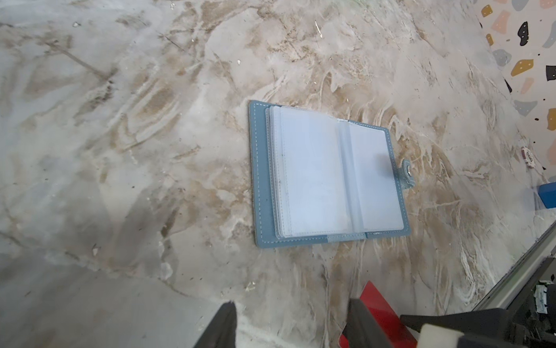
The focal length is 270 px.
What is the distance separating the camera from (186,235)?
0.16 meters

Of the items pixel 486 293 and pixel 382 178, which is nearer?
pixel 382 178

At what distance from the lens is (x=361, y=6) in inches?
12.68

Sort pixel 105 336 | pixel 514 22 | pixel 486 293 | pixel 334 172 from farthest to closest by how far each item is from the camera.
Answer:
pixel 514 22 > pixel 486 293 > pixel 334 172 > pixel 105 336

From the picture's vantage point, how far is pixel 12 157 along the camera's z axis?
0.14m

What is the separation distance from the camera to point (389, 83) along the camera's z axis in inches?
12.10

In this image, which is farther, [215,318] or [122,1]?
[122,1]

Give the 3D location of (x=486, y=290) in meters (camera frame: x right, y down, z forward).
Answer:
(0.237, 0.123, 0.295)

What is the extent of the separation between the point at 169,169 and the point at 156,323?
79mm

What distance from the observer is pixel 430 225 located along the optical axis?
0.28m

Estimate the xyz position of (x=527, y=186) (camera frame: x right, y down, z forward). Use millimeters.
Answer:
(421, 18, 428)

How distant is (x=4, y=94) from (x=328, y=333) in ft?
0.75

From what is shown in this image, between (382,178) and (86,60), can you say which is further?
(382,178)

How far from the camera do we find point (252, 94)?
0.692 feet

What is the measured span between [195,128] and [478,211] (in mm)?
354

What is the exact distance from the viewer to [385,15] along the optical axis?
0.35m

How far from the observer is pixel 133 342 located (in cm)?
14.0

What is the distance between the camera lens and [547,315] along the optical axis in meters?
0.31

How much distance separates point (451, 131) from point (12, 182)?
42.7cm

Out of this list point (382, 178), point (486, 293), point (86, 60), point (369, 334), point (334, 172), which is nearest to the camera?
point (369, 334)

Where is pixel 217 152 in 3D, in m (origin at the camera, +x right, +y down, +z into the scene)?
(-0.041, -0.014, 0.185)

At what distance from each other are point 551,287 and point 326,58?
15.19 inches

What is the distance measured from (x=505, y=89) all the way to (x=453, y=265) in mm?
424
